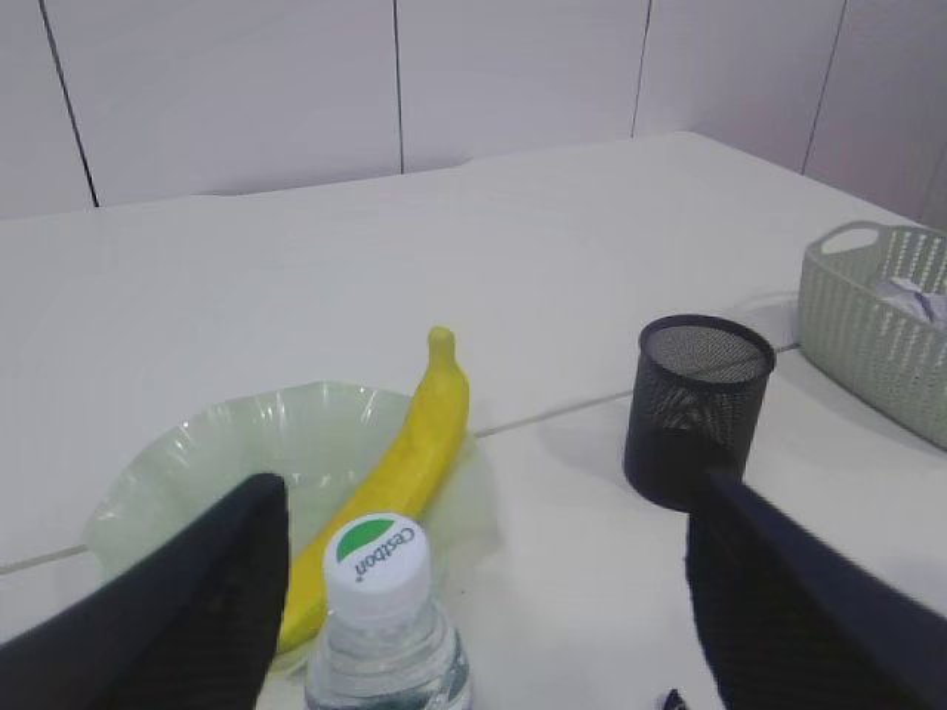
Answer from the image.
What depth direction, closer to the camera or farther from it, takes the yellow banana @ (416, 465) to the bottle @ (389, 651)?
closer
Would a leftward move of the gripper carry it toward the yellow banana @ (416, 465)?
Yes.
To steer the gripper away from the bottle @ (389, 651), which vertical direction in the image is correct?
up
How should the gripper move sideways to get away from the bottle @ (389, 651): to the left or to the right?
right
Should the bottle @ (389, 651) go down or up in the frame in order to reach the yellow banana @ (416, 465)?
up
